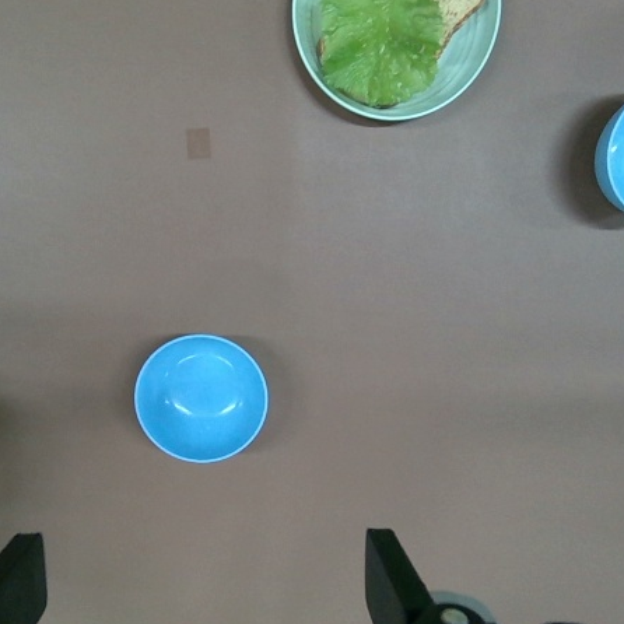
what is distance of the blue bowl at x=202, y=393 to the camera
[cm]
Answer: approx. 58.5 cm
If you want to line up with the blue bowl at x=202, y=393, is it a left or a right move?
Answer: left
